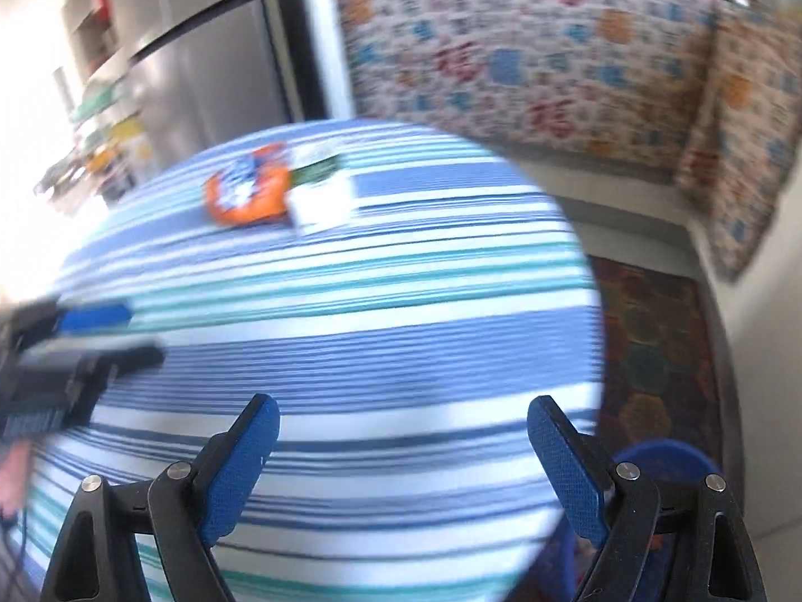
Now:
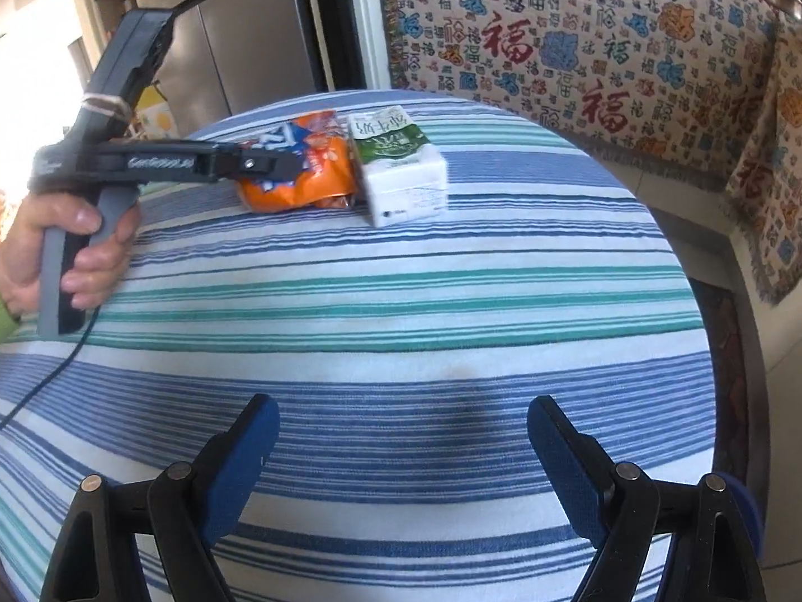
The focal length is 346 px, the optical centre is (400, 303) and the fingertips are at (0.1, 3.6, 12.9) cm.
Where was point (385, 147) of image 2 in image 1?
[321, 172]
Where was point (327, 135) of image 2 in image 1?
[275, 165]
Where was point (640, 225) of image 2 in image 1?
[537, 212]
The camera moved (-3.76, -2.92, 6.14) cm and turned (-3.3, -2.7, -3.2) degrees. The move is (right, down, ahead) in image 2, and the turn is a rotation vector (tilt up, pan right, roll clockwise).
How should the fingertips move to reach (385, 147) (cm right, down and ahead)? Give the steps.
In image 1: (321, 172)
Lens distortion: too large to triangulate
Depth by eye ≈ 20.2 cm
Right of the camera ≈ -1.0 cm
Down from the camera ≈ -9.9 cm
Offset = (right, down, depth) − fingertips = (-1.0, -9.9, 20.2) − (0.1, 3.6, 12.9) = (-1.1, -13.5, 7.3) cm
Between the fingers? no
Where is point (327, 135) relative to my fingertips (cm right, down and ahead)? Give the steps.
In image 1: (275, 165)
Lens distortion: too large to triangulate
Depth by eye ≈ 21.5 cm
Right of the camera ≈ -5.0 cm
Down from the camera ≈ -11.6 cm
Offset = (right, down, depth) − fingertips = (-5.0, -11.6, 21.5) − (0.1, 3.6, 12.9) = (-5.1, -15.2, 8.6) cm
Between the fingers? no
